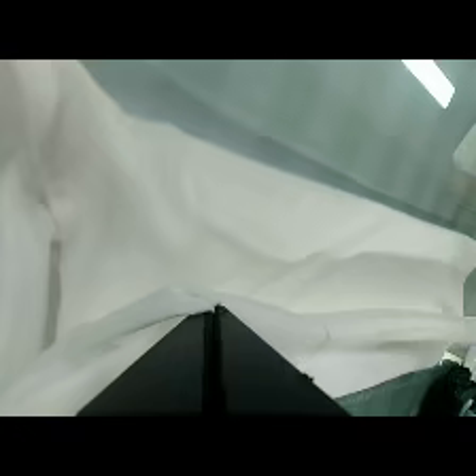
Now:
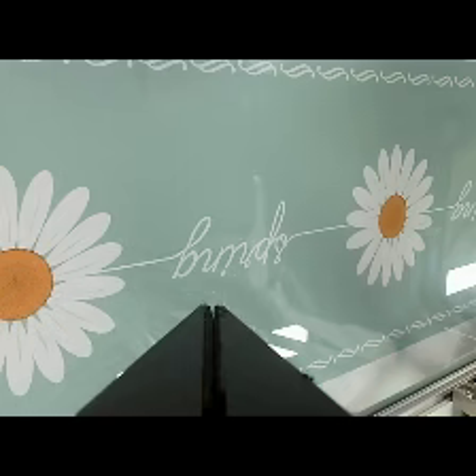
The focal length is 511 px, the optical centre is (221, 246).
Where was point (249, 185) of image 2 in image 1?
out of view
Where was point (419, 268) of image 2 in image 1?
out of view
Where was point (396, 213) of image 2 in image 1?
out of view
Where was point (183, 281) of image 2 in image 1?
out of view
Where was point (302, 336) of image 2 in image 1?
out of view
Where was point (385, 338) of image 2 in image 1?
out of view
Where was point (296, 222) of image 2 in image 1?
out of view
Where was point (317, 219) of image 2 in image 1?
out of view
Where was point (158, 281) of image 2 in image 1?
out of view
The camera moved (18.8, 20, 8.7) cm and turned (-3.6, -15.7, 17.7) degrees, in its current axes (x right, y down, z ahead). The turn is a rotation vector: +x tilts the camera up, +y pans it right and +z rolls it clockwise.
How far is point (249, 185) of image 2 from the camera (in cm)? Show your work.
Match in image 1: out of view, so can't triangulate
Depth ≈ 34.0 cm
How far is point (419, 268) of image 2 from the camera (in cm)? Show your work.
Match in image 1: out of view, so can't triangulate
Depth ≈ 48.1 cm
